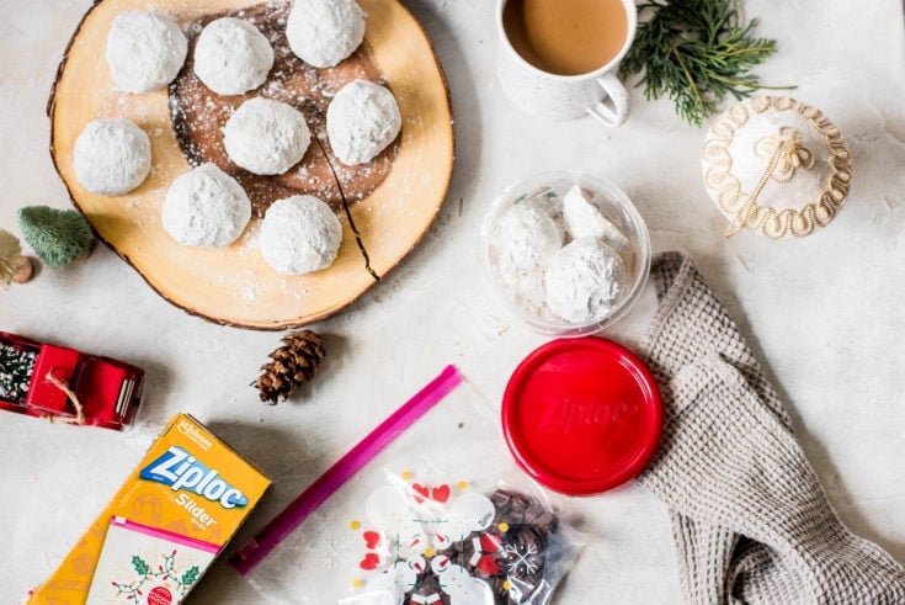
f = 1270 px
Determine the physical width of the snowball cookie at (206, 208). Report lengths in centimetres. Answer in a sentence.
It measures about 5.2 cm.
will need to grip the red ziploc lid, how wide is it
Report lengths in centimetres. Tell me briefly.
About 10.0 cm.
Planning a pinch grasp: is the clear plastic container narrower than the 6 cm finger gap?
Nope
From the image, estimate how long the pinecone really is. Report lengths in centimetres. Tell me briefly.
Approximately 5.2 cm.
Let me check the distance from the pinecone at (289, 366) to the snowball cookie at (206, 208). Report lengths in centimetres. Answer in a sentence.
It's about 10.9 cm.
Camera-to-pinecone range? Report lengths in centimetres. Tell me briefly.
Estimated at 78.4 cm.
